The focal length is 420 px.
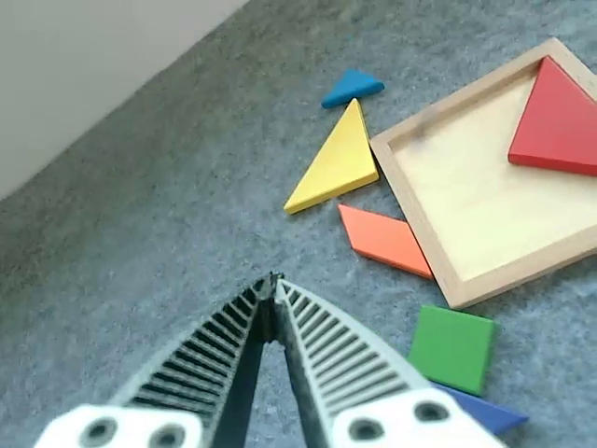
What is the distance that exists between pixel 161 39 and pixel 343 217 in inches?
12.28

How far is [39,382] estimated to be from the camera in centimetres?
34.5

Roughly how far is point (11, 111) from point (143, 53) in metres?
0.149

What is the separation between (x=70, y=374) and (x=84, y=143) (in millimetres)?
263

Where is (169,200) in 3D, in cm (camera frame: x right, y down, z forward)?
(-11.2, -2.1, 36.4)

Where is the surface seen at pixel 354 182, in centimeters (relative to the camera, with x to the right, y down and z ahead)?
(3.6, -2.7, 27.1)

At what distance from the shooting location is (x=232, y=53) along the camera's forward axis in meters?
0.413

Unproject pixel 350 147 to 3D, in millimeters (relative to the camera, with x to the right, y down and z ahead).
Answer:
(35, -52, 282)

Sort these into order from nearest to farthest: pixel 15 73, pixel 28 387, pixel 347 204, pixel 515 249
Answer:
pixel 515 249, pixel 347 204, pixel 28 387, pixel 15 73

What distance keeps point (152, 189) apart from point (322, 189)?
181mm

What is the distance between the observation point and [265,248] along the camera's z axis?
11.53 inches

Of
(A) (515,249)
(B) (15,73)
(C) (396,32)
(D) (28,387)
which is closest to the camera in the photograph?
(A) (515,249)

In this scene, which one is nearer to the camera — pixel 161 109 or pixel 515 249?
pixel 515 249

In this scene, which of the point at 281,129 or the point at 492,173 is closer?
the point at 492,173

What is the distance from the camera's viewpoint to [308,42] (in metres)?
0.365

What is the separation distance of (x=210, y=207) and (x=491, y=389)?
0.231 meters

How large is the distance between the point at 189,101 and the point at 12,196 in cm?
27.2

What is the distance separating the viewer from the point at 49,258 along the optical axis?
414mm

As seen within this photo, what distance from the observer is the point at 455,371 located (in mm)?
198

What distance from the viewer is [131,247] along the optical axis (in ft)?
1.186

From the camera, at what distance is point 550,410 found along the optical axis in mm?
183

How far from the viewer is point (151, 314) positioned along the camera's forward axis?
31.8cm

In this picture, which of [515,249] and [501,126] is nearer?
[515,249]
